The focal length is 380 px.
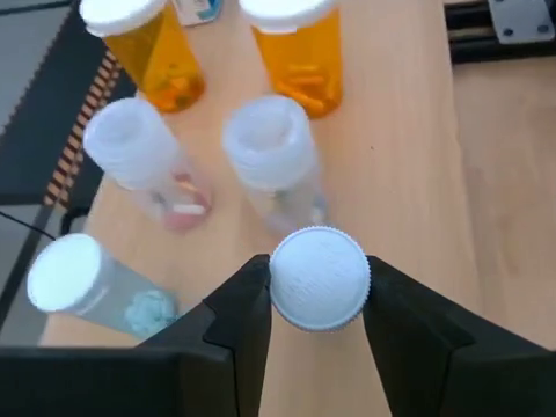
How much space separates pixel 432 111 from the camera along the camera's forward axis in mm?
190

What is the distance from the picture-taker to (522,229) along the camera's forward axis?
29.5cm

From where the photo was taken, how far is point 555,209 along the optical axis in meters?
0.297

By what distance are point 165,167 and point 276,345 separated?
3.34 inches

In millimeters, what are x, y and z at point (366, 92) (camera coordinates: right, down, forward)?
(48, -64, 205)

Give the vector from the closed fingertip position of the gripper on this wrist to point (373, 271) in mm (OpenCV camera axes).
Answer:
(13, -4, -15)

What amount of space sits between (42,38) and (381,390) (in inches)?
108.89

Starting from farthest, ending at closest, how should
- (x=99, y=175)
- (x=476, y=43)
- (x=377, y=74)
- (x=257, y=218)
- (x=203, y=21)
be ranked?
(x=99, y=175) > (x=476, y=43) > (x=203, y=21) > (x=377, y=74) > (x=257, y=218)

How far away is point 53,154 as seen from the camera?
169.1 cm

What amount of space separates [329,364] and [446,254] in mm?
65

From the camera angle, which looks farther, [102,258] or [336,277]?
[102,258]

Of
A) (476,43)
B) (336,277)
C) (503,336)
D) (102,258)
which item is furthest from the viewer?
(476,43)

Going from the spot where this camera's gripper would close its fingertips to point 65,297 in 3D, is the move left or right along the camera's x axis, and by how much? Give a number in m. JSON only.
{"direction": "left", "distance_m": 0.076}

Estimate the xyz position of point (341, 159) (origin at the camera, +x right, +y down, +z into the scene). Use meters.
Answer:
(0.031, -0.025, 0.187)

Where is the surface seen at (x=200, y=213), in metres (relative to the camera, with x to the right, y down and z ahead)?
(-0.038, 0.003, 0.184)

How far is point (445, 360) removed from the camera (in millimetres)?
60

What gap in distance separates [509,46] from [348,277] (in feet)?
1.273

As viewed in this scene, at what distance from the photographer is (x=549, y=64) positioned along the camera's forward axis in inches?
14.37

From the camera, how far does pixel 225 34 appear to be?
25.7 cm

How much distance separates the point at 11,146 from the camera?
5.863 feet

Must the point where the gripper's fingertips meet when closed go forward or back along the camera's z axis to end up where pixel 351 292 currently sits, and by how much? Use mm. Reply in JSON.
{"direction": "back", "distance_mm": 21}

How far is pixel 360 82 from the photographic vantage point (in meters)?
0.209

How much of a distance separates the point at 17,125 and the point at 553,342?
223.9cm

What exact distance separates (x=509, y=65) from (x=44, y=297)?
1.431 ft

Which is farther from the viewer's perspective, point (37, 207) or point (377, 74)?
point (37, 207)

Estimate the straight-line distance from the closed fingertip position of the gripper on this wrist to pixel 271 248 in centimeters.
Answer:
6.4

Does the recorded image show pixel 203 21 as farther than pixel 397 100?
Yes
